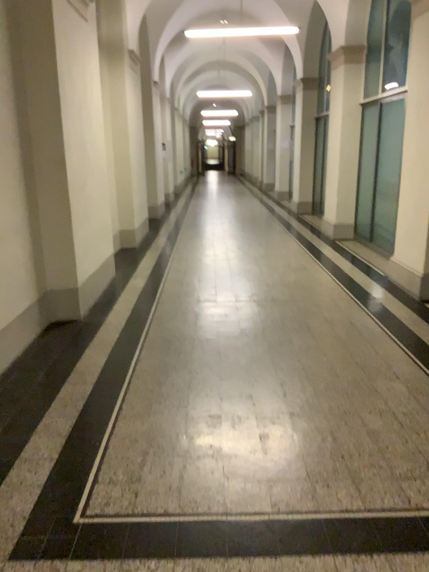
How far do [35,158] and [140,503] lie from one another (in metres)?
2.91

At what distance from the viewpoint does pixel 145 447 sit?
98.9 inches

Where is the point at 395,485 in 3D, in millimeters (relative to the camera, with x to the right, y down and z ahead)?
(837, 944, 2199)

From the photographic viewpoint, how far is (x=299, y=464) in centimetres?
235

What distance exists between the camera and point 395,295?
4.86m

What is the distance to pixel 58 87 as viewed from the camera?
401 cm

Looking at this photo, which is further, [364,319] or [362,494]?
[364,319]

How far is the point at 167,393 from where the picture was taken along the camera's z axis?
10.1 ft

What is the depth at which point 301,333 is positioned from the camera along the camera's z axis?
4035 mm

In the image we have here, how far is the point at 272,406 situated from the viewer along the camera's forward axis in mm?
2898

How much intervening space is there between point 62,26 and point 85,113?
0.79 m

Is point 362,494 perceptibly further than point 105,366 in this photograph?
No

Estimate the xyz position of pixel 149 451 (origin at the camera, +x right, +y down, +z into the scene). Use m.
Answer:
(-0.33, 0.89, 2.47)

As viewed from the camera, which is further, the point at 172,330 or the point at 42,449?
the point at 172,330

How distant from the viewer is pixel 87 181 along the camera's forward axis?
4.73m

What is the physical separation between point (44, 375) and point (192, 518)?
1765mm

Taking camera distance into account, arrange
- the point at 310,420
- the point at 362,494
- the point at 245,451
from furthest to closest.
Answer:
the point at 310,420
the point at 245,451
the point at 362,494

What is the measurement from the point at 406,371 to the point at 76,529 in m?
2.37

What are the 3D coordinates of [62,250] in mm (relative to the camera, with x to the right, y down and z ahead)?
(-1353, -264, 4281)

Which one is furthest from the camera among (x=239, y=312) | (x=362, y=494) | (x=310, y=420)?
(x=239, y=312)

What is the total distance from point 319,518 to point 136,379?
1624 millimetres

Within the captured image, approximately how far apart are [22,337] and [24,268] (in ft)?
1.75

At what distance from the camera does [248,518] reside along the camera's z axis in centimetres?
200
